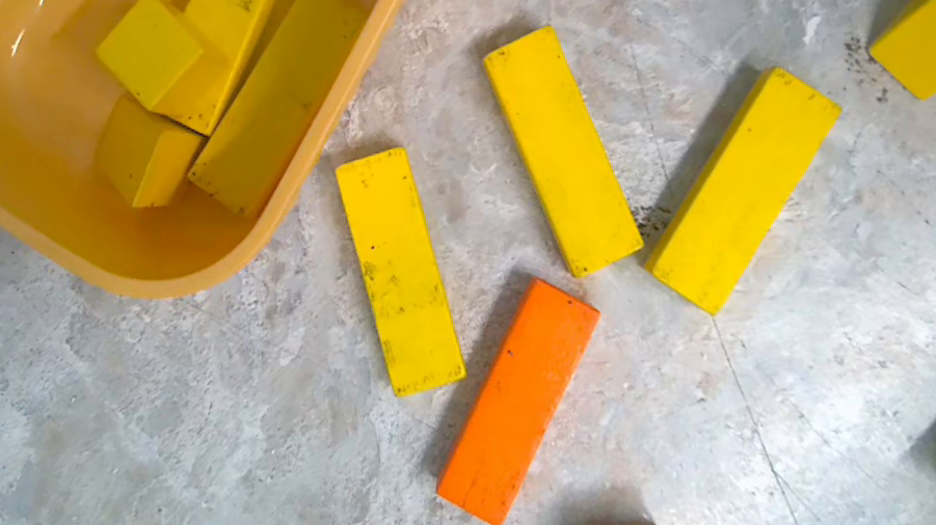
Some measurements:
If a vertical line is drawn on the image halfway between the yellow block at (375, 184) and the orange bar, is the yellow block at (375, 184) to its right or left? left
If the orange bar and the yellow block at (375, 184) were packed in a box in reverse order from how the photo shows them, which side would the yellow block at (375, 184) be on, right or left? right
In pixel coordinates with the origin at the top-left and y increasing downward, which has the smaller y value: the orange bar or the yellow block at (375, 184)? the yellow block
